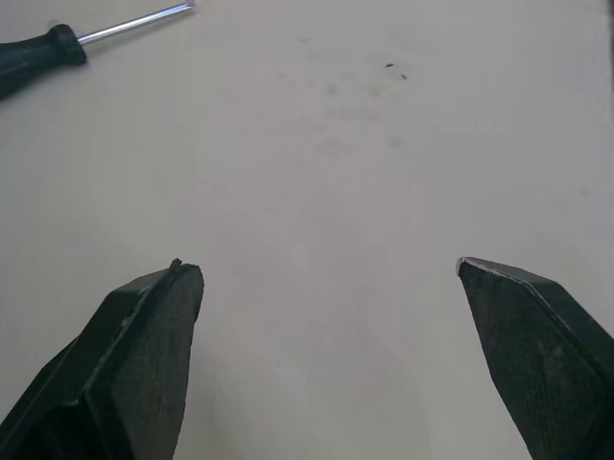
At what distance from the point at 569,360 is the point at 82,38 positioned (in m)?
0.272

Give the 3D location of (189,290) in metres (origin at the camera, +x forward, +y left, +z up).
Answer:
(0.092, 0.029, -0.015)

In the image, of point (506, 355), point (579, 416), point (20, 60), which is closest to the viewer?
point (579, 416)

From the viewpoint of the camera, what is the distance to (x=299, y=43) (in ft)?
0.775

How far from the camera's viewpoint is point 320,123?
212 mm

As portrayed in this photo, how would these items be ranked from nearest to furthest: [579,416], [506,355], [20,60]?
[579,416], [506,355], [20,60]

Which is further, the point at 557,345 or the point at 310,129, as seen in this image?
the point at 310,129

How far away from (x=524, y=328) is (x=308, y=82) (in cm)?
19.0

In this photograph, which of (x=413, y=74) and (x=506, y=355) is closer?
(x=506, y=355)

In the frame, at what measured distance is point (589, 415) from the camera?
5.6cm

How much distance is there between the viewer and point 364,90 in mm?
223

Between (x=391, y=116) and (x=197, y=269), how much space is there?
159mm

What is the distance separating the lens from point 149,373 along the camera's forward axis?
6.5 centimetres

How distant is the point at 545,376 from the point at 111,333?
2.93 inches

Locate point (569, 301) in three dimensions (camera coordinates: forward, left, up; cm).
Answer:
(6.7, -4.7, -1.3)

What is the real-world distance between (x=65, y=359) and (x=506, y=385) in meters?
0.083

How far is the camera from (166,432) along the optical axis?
0.071 meters

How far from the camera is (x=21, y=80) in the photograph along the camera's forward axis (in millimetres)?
200

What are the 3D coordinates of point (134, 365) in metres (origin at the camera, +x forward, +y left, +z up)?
(0.061, 0.028, -0.022)

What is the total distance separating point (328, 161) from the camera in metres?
0.201

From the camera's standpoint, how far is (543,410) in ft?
0.217
